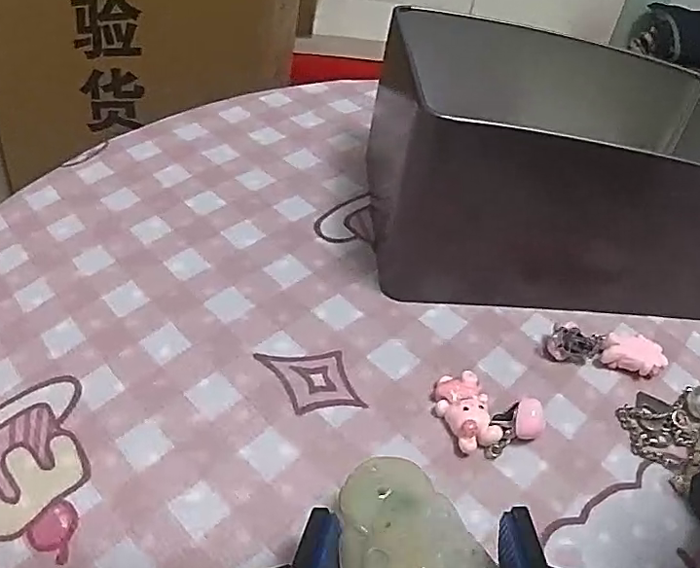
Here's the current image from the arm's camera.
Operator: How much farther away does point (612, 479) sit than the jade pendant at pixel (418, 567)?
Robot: The depth gap between the jade pendant at pixel (418, 567) and the farther point (612, 479) is 4.6 cm.
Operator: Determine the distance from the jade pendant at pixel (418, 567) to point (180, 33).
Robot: Between the jade pendant at pixel (418, 567) and point (180, 33), the distance is 79.6 cm.
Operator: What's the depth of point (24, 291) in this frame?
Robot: The camera is separated from point (24, 291) by 18.4 cm.
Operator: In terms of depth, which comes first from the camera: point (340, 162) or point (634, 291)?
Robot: Of point (340, 162) and point (634, 291), nearest the camera position is point (634, 291).
